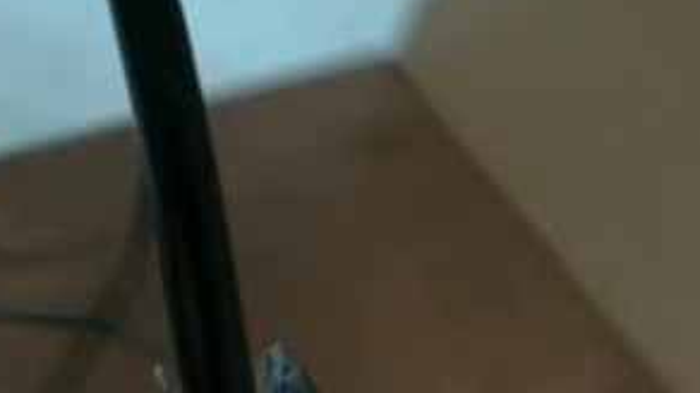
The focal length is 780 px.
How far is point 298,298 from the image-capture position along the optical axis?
1.743 feet

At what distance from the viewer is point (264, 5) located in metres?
0.55

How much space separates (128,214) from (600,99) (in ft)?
1.07

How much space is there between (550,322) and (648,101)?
168mm

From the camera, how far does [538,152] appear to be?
0.60 meters

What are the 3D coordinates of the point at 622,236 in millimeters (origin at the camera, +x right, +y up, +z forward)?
(182, -26, 566)

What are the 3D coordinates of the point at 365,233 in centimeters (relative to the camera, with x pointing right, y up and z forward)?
(0.9, -2.7, 58.1)

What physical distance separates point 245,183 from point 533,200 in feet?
0.72

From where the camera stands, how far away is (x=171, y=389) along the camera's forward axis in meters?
0.47

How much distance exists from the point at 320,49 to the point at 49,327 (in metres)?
0.31

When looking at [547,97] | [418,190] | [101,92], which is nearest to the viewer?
[101,92]

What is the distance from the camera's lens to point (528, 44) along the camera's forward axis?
57.0 centimetres

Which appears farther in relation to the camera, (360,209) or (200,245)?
(360,209)

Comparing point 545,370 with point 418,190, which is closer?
point 545,370

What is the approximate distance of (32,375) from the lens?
1.465 ft

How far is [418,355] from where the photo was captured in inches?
20.87

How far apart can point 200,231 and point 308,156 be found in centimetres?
55.0

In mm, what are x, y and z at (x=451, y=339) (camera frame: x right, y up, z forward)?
(66, -96, 545)

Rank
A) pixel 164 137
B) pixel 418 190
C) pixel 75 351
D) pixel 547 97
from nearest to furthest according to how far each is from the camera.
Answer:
1. pixel 164 137
2. pixel 75 351
3. pixel 547 97
4. pixel 418 190

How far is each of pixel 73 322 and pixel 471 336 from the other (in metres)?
0.27

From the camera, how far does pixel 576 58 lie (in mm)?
543

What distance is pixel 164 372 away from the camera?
47.2 centimetres
